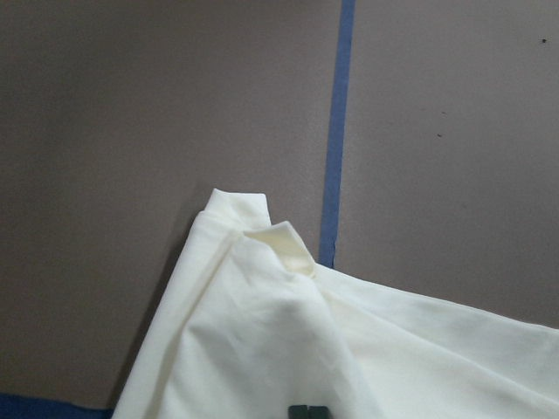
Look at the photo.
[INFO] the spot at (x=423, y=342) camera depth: 0.206 m
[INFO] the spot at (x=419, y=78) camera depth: 0.284 m
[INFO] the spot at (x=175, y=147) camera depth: 0.208 m
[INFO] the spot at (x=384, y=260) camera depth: 0.223 m
